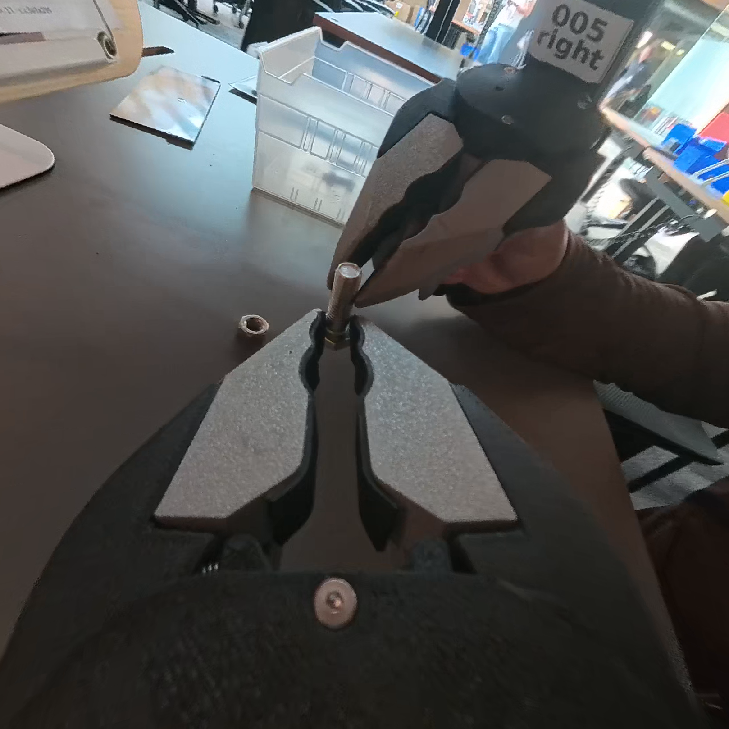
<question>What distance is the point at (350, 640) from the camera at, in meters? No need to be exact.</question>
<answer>Approximately 0.05 m</answer>
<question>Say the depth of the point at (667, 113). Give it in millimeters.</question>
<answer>Approximately 4569 mm</answer>
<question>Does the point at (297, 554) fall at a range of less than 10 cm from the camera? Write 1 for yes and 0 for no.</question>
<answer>0</answer>
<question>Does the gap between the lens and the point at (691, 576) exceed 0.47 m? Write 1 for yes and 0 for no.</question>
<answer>0</answer>
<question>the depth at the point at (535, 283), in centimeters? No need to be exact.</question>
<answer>Approximately 27 cm</answer>
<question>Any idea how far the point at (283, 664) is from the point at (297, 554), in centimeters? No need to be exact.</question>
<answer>Approximately 12 cm</answer>
